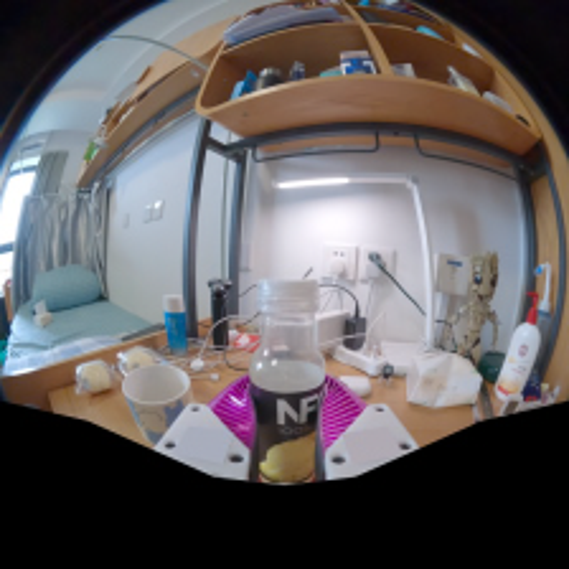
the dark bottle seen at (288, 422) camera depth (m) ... 0.102
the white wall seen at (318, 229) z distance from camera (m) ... 0.556
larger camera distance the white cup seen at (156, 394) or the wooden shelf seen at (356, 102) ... wooden shelf
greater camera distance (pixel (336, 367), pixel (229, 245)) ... pixel (229, 245)
